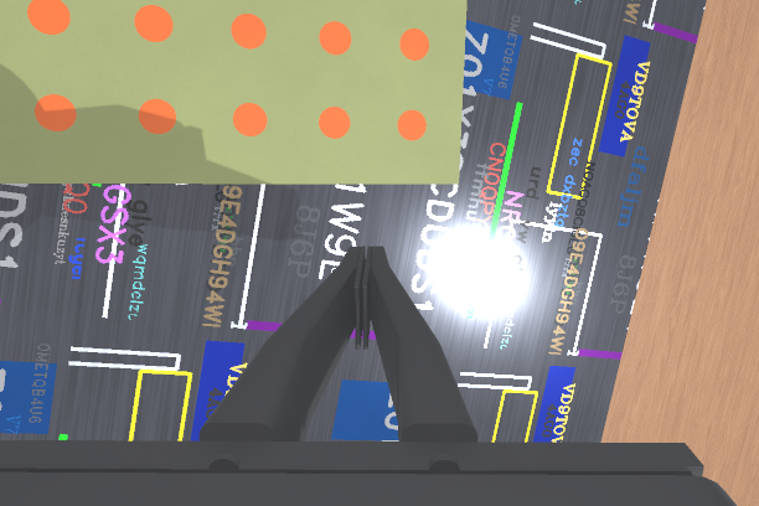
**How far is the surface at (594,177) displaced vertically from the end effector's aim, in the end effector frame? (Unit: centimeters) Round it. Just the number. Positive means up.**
2

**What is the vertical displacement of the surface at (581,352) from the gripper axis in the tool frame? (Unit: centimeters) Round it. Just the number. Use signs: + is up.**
-8

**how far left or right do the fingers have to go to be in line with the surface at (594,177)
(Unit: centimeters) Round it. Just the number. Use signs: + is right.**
12

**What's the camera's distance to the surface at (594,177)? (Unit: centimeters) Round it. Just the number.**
25

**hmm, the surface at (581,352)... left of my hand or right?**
right

